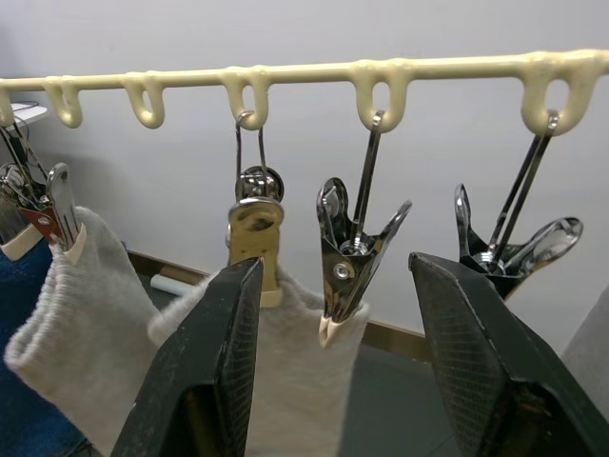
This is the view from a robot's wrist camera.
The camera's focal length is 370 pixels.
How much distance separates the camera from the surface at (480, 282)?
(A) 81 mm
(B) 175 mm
(A)

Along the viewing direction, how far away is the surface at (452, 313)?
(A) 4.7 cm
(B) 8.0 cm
(B)

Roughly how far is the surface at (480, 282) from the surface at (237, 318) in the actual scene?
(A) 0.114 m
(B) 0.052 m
(B)

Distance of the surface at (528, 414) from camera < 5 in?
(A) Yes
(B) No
(A)

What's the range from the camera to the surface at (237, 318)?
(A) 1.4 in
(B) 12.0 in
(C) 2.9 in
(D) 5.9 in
(C)

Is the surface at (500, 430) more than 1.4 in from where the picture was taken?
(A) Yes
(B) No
(A)

